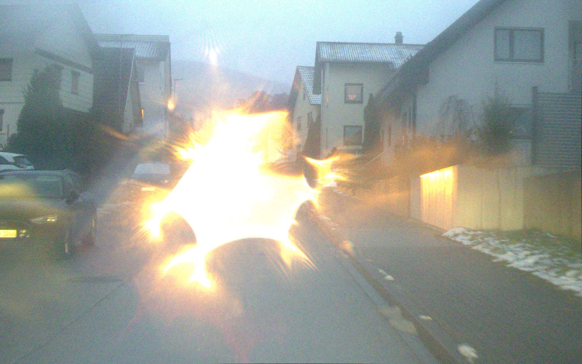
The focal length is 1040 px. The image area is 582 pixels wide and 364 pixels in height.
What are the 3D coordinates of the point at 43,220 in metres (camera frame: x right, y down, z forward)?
(-3.74, 0.64, 15.84)

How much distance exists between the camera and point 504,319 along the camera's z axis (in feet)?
31.0

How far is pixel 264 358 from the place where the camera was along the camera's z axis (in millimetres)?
7962

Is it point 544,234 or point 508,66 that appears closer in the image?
point 544,234

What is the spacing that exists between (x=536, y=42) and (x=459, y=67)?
123 inches

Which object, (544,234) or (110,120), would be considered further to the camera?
(110,120)

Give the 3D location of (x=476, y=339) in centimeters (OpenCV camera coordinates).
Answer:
(151, 130, 840)

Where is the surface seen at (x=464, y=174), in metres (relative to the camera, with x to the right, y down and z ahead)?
(3.49, -0.07, 20.68)

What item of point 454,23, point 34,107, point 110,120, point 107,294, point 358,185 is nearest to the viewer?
point 107,294

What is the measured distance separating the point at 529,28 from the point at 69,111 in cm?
1863

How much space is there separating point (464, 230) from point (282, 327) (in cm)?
1101

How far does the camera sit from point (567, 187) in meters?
18.4

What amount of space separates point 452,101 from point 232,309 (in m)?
27.9

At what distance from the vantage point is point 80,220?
16.0 meters

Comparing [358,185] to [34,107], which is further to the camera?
[358,185]

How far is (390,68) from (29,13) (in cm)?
2603

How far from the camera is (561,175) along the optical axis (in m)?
20.6

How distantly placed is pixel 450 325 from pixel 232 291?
3.75 meters

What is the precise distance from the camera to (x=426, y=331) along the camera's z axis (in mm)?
9124

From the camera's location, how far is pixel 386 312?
1046cm

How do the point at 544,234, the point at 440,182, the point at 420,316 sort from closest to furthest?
the point at 420,316, the point at 544,234, the point at 440,182

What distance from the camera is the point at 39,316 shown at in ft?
33.0

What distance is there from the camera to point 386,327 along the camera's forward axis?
9741mm
